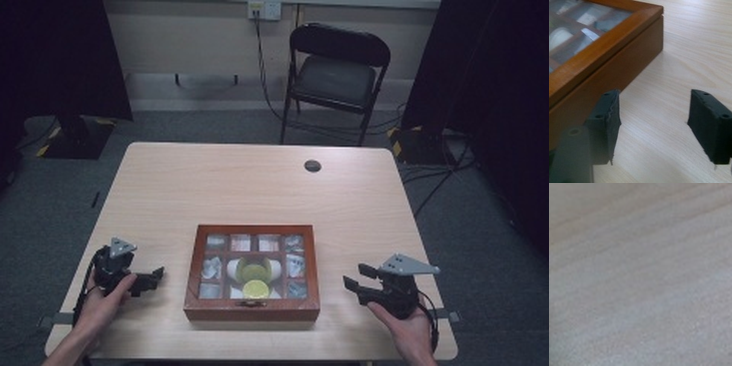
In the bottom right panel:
Operator: If I'm looking through this camera, how far away is the surface at x=665, y=359?
A: 20 cm
B: 10 cm
C: 3 cm
D: 5 cm
Robot: B: 10 cm
Operator: In this picture, how far from the camera is the surface at x=602, y=284?
A: 11 cm
B: 6 cm
C: 3 cm
Robot: A: 11 cm
Operator: is the surface at x=686, y=327 further away than 4 cm from cam
A: Yes
B: No
Robot: A: Yes
Operator: How far does the camera sit from the surface at x=617, y=303?
A: 8 cm
B: 11 cm
Robot: B: 11 cm
Operator: Between the surface at x=677, y=273 and the surface at x=594, y=265, what's the distance? Give it in cm. No need to be exact.
Robot: 2 cm
